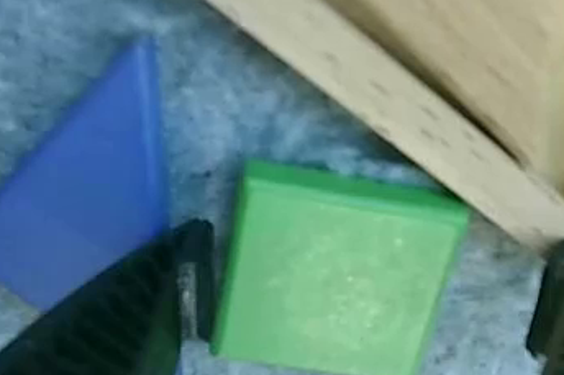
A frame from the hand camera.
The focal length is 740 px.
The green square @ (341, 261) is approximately 34 mm in width.
